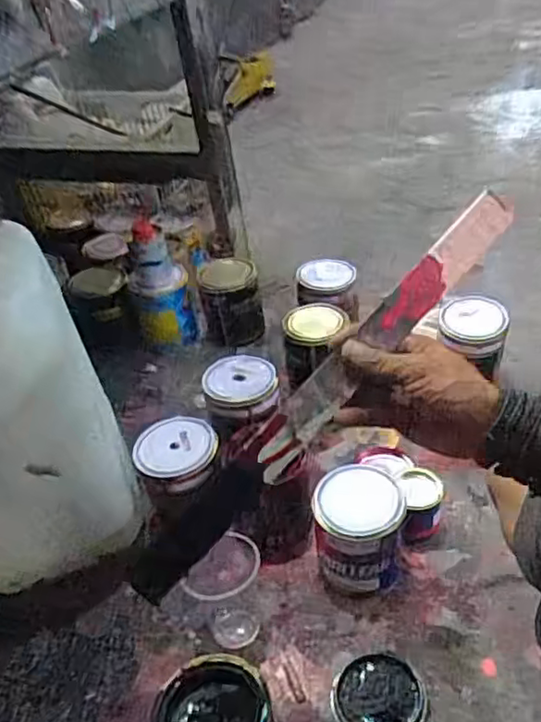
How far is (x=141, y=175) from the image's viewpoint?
149.0 centimetres

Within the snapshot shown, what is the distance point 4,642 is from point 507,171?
159.9 centimetres

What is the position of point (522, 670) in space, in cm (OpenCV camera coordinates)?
(28.6, 35.3, 67.3)

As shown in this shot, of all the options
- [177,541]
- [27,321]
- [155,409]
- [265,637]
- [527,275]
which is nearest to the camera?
[27,321]

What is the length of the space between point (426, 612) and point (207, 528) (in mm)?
297

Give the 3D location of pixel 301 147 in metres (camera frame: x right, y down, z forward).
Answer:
(0.098, -0.606, 1.914)

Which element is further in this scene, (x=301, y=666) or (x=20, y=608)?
(x=20, y=608)

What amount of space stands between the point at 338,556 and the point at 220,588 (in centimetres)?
17.2

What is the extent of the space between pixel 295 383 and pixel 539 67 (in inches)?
78.54

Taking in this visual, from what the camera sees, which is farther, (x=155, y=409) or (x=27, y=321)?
(x=155, y=409)

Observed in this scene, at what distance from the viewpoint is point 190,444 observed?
0.826 meters

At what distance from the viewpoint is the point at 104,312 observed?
1.174 metres

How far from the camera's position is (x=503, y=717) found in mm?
638

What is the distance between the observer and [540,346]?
1134 millimetres

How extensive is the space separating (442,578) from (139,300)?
28.00 inches

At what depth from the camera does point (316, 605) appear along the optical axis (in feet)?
2.520

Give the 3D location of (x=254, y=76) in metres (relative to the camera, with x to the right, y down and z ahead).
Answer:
(-0.040, -0.930, 2.231)

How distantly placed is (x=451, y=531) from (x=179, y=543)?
14.24 inches

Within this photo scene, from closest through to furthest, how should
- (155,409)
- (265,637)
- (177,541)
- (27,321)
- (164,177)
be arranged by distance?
(27,321) → (265,637) → (177,541) → (155,409) → (164,177)

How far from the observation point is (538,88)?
2.186m

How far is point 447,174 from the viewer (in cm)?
172.7

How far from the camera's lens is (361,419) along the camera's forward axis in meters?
0.517

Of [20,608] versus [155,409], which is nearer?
[20,608]
